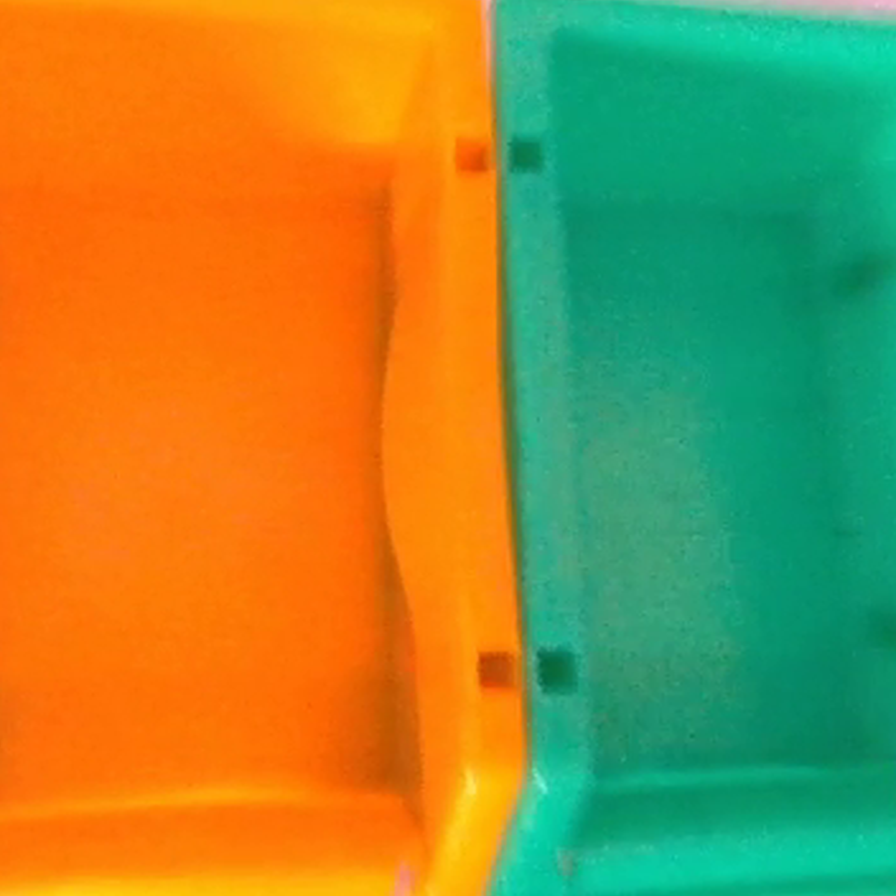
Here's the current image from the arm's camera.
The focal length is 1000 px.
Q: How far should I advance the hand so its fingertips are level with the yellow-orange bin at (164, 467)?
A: 0.134 meters
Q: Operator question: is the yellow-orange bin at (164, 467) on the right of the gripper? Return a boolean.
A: false
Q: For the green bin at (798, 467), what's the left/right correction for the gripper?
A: 0.103 meters to the right
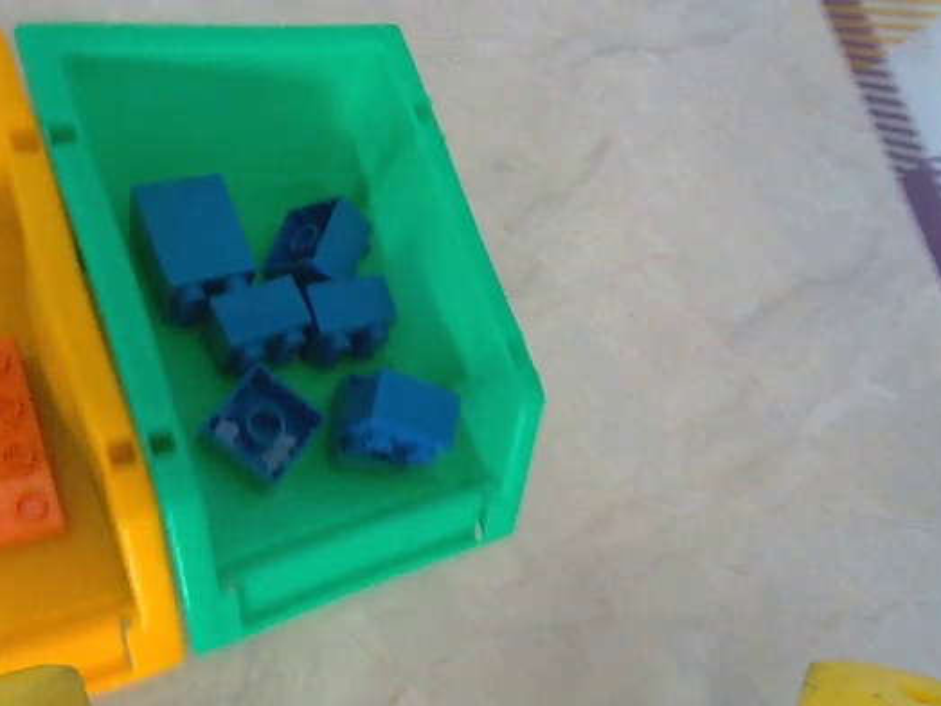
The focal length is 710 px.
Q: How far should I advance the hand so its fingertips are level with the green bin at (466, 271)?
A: 0.163 meters
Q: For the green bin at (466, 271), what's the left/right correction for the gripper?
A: 0.010 meters to the right
